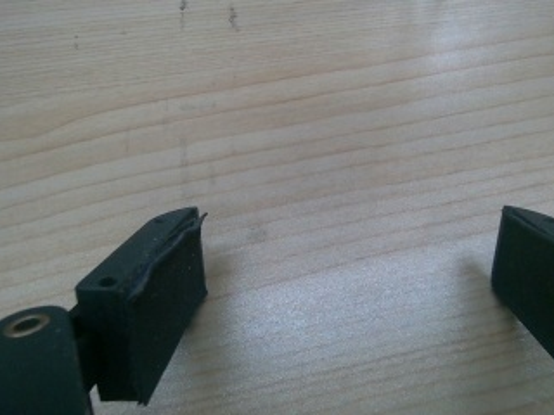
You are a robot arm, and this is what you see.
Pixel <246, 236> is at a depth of 0.119 meters.
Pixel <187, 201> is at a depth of 0.126 meters.
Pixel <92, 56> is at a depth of 0.160 meters.
